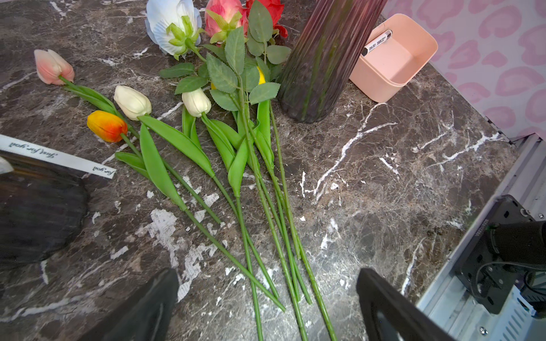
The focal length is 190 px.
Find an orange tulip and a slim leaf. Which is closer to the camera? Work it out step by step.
Orange tulip: at (105, 123), depth ≈ 23.8 cm
Slim leaf: at (182, 69), depth ≈ 28.8 cm
Depths: 23.8 < 28.8
Closer to the camera: orange tulip
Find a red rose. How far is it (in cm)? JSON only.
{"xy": [275, 13], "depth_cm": 33.8}
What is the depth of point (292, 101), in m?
0.29
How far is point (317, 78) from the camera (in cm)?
25.0
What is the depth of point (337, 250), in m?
0.27
